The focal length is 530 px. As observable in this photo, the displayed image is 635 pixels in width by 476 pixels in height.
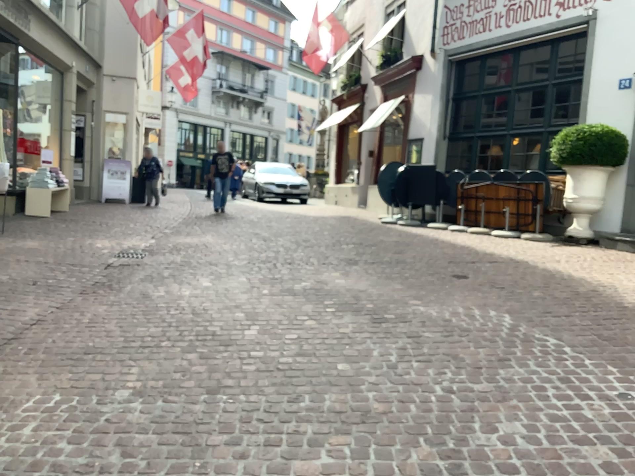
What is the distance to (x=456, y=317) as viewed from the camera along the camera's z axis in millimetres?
4168

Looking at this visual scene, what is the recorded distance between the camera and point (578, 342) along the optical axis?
362 cm

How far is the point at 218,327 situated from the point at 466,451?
2107 millimetres

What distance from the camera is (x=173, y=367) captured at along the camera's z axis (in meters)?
3.21

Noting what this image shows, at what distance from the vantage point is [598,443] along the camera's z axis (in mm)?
2377

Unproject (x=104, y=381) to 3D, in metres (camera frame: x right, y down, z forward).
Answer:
(-1.17, 0.81, 3.01)

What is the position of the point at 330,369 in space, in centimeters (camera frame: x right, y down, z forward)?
(10, 78, 317)

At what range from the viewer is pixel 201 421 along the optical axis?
101 inches

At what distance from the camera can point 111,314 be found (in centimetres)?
417

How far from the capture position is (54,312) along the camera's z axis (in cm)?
425

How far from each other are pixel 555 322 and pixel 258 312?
2291 mm

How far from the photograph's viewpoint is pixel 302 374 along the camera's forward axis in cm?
310

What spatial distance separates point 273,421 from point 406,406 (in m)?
0.69

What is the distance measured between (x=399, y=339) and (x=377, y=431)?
1240 millimetres

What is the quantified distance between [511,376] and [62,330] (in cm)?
306

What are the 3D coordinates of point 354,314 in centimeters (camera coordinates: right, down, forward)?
(33, 61, 422)

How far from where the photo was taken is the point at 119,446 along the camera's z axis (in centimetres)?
236
